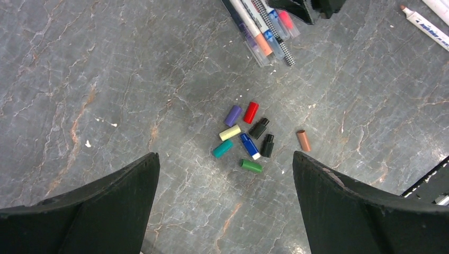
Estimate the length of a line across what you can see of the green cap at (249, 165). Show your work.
Real size ≈ 3.3 cm
Edge pixels: (241, 162), (262, 170)
Apparent size = √((262 - 241)² + (170 - 162)²) = 22 px
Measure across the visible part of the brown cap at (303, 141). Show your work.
Real size ≈ 3.3 cm
Edge pixels: (300, 130), (307, 151)
Apparent size = √((307 - 300)² + (151 - 130)²) = 22 px
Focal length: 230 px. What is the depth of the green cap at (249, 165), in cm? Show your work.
Depth = focal length × real size / apparent size = 230 × 3.3 / 22 = 34.5 cm
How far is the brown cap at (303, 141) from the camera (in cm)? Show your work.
Depth = focal length × real size / apparent size = 230 × 3.3 / 22 = 34.5 cm
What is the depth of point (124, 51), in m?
0.31
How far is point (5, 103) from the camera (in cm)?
31.1
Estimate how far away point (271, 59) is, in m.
0.33
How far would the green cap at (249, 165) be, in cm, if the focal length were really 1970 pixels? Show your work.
Depth = focal length × real size / apparent size = 1970 × 3.3 / 22 = 295.5 cm
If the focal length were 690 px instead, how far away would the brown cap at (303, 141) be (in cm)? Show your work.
Depth = focal length × real size / apparent size = 690 × 3.3 / 22 = 103.5 cm
